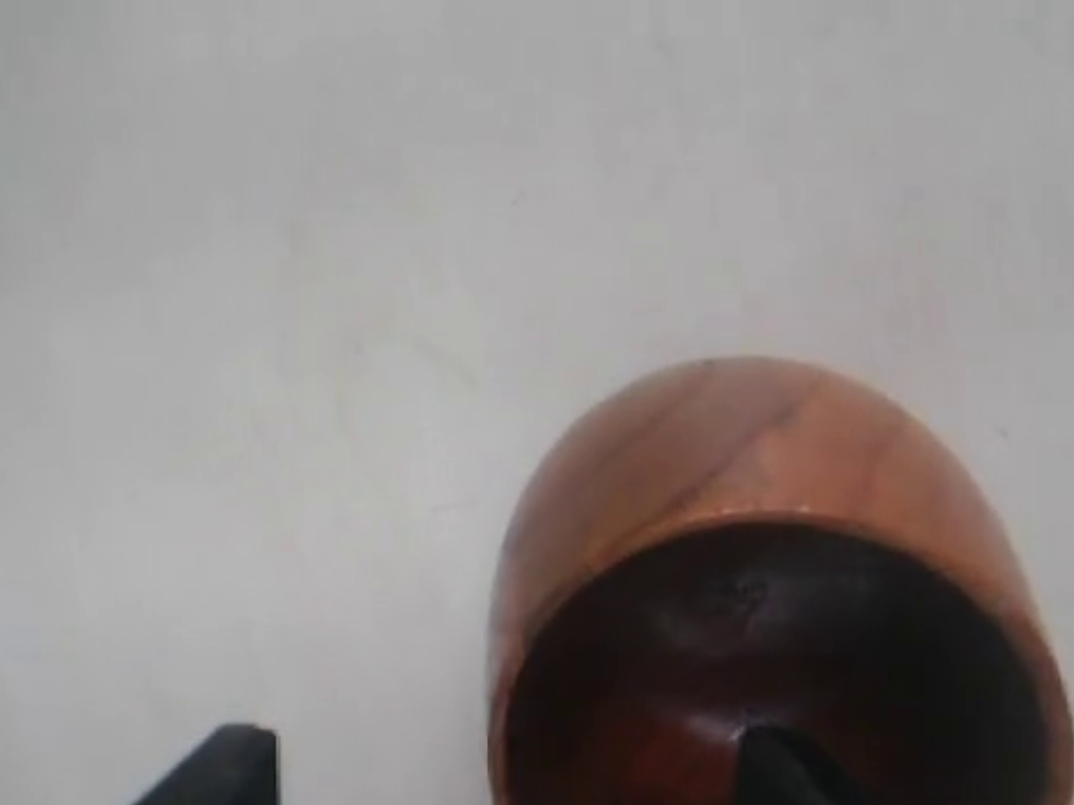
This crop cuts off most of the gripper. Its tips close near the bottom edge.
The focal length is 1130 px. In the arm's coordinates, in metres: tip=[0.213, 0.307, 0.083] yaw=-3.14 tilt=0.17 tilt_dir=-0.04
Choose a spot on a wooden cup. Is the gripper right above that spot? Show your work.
Wooden cup: at (748, 578)
Going straight down, the gripper lands at: (564, 615)
Gap right in the image ≈ 0.026 m
Gap up in the image ≈ 0.004 m
Image right, in the arm's axes = (cos(yaw), sin(yaw)) = (cos(-3.14), sin(-3.14)) = (-1.000, -0.002)
Image up, in the arm's axes = (-sin(yaw), cos(yaw)) = (0.002, -1.000)
Move = gap right × image right + gap up × image up = 0.026 × (-1.000, -0.002) + 0.004 × (0.002, -1.000) = (-0.026, -0.004) m
New position = tip + move = (0.213, 0.307) + (-0.026, -0.004) = (0.187, 0.303) m
Length of the move = √((-0.026)² + (-0.004)²) = 0.026 m
Lined up (within 0.02 m)? 0.026 ≥ 0.02, so no
